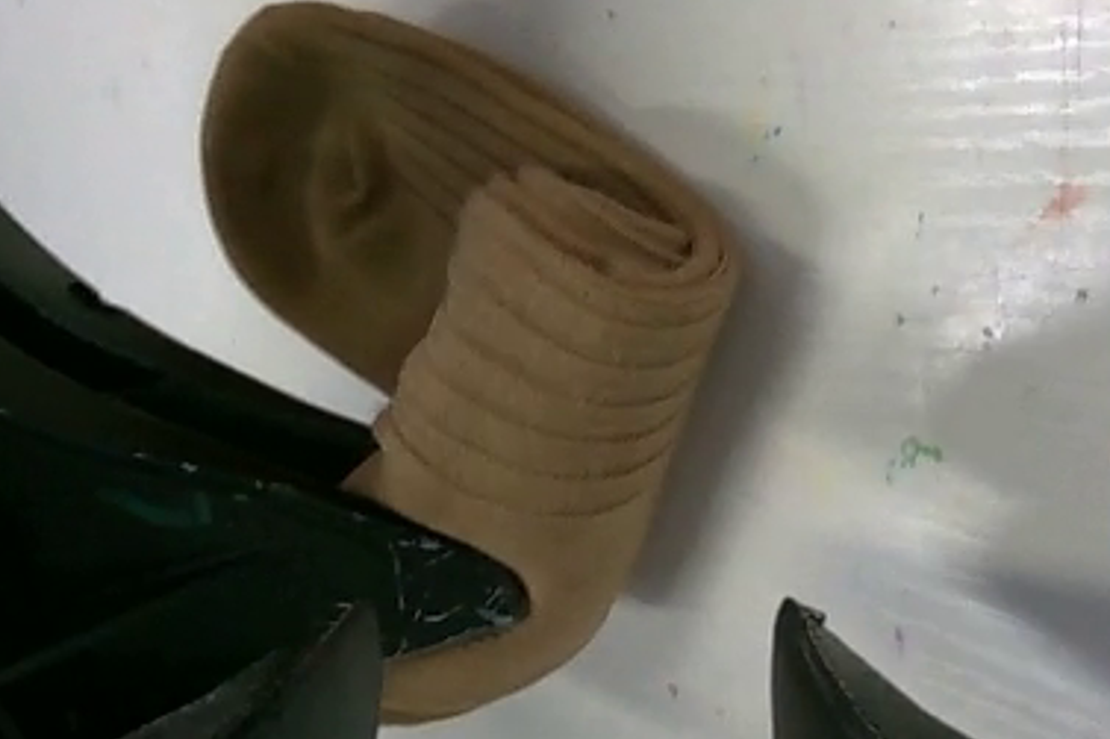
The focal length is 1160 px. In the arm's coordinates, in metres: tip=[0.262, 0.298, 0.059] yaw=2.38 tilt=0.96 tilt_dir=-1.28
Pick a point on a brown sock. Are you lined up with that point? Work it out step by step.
Brown sock: at (466, 239)
Where the gripper would land if lowered vertically: (820, 533)
Gap right in the picture ≈ -0.047 m
Gap up in the picture ≈ 0.041 m
Picture right, in the arm's axes = (cos(yaw), sin(yaw)) = (cos(2.38), sin(2.38)) = (-0.724, 0.690)
Picture up, in the arm's axes = (-sin(yaw), cos(yaw)) = (-0.690, -0.724)
Move = gap right × picture right + gap up × picture up = -0.047 × (-0.724, 0.690) + 0.041 × (-0.690, -0.724) = (0.006, -0.062) m
New position = tip + move = (0.262, 0.298) + (0.006, -0.062) = (0.268, 0.236) m
Length of the move = √(0.006² + (-0.062)²) = 0.062 m
Lined up (within 0.02 m)? 0.062 ≥ 0.02, so no
